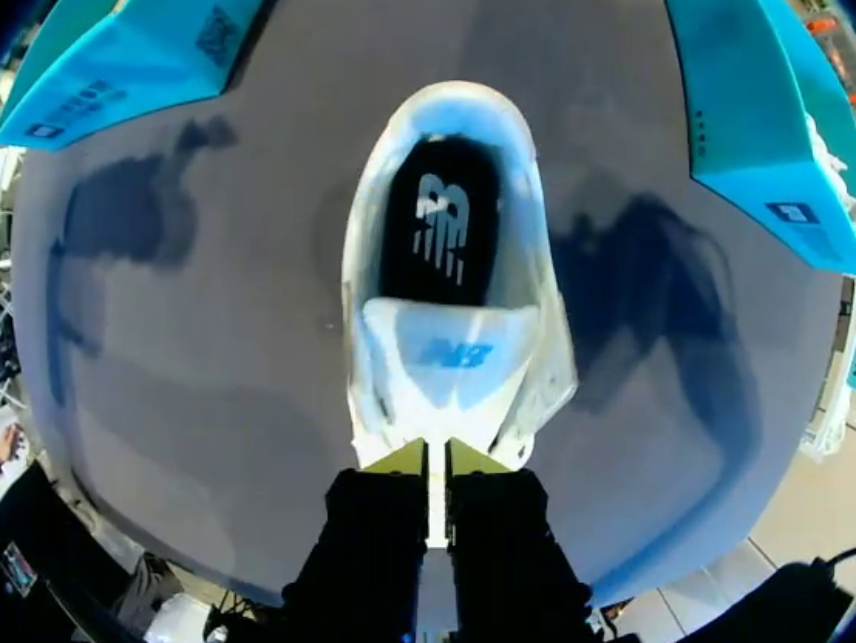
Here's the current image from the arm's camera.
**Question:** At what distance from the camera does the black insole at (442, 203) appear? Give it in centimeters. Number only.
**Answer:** 16.7

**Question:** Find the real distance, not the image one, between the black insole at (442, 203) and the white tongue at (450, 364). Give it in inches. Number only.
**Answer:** 3.7

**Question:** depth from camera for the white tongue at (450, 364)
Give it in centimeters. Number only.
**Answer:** 11.2

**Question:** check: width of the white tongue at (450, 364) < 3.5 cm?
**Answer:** no

